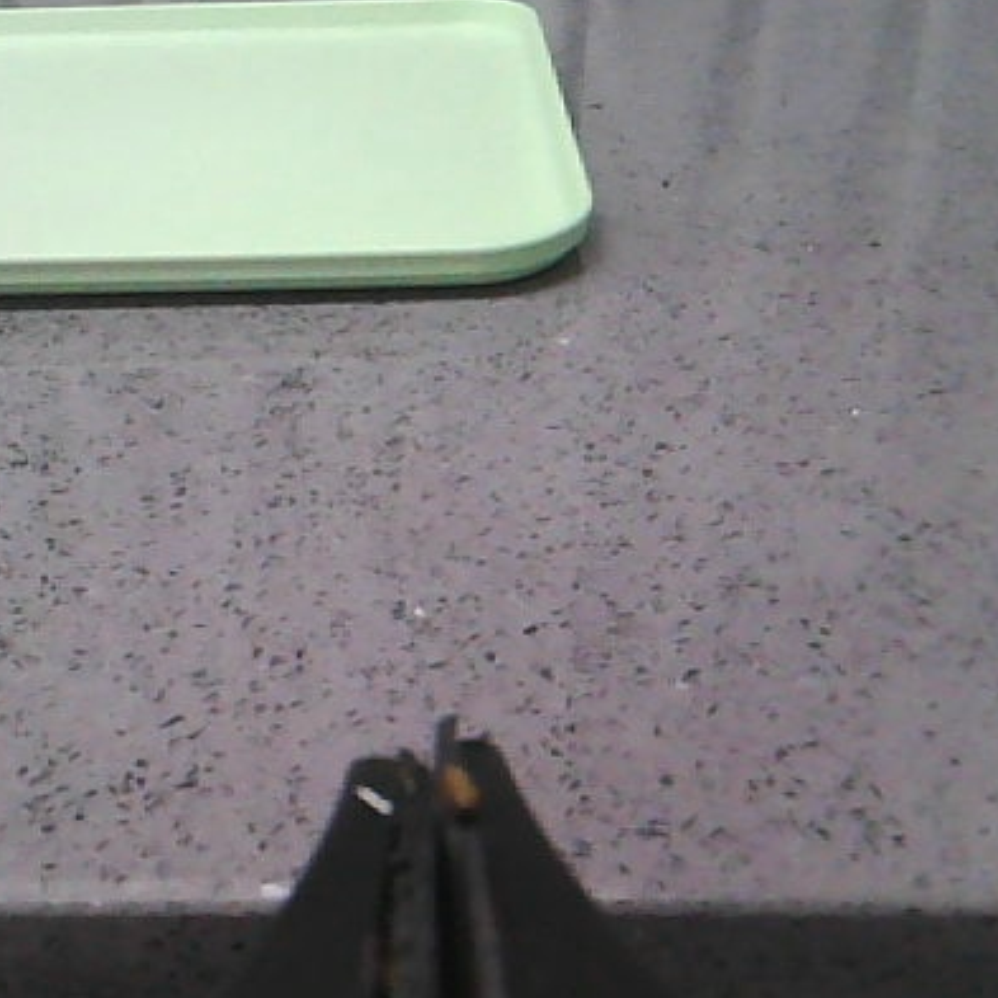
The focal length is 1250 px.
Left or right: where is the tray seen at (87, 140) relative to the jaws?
left
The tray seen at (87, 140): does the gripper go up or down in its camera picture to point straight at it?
up
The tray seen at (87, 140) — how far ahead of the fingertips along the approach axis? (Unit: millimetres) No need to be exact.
342
